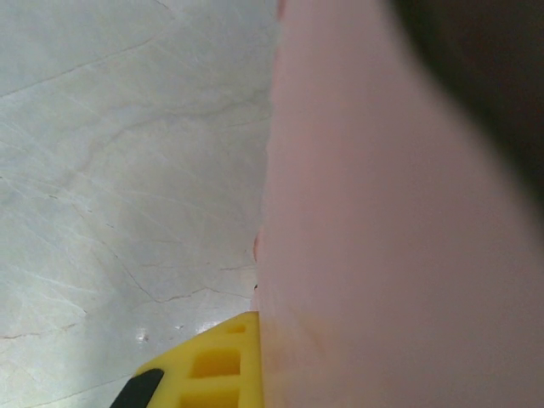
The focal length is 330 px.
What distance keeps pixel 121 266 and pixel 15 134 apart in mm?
104

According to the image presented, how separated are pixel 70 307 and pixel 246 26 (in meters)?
0.218

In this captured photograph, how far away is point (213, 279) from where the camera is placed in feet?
0.765

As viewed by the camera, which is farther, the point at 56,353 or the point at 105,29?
the point at 56,353

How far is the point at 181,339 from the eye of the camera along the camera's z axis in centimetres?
23.7

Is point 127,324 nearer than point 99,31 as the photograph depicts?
No

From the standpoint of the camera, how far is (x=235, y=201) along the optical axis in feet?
0.744

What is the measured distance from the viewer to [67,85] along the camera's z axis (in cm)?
20.3

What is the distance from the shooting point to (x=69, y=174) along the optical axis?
21.1 cm

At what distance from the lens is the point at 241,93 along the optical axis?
21.7 centimetres

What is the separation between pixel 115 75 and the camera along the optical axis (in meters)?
0.205

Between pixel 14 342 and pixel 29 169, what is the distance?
0.386 feet

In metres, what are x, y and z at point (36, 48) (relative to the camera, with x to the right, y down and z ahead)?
(-0.138, -0.094, 0.198)

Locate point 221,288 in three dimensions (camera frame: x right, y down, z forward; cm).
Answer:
(-3.2, 5.9, 23.5)

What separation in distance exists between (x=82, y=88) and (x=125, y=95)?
25mm

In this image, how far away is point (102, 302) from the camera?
22.5 centimetres
